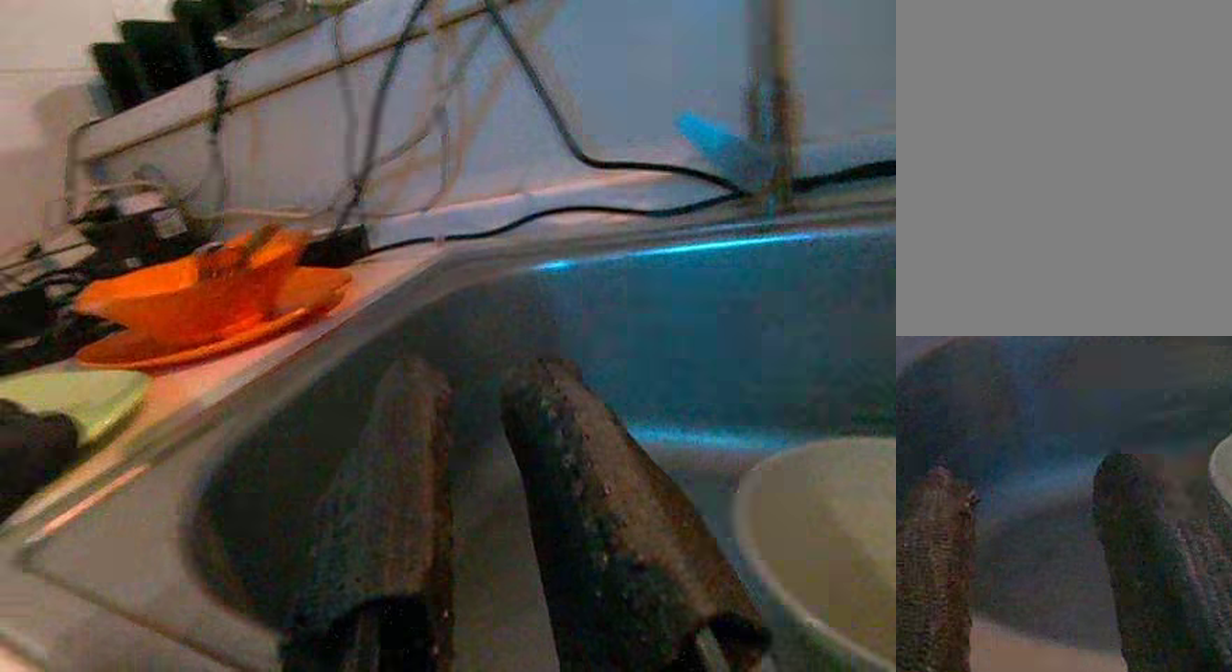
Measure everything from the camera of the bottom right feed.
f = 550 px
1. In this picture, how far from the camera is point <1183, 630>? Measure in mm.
Somewhere near 66 mm.
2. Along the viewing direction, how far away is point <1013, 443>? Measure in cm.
47.1 cm from the camera.
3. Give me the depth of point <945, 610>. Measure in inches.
Close to 2.6 in.
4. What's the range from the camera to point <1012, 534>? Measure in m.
Estimated at 0.467 m.
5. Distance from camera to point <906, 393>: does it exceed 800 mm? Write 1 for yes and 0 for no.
0
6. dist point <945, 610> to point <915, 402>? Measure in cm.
Estimated: 34.0 cm.
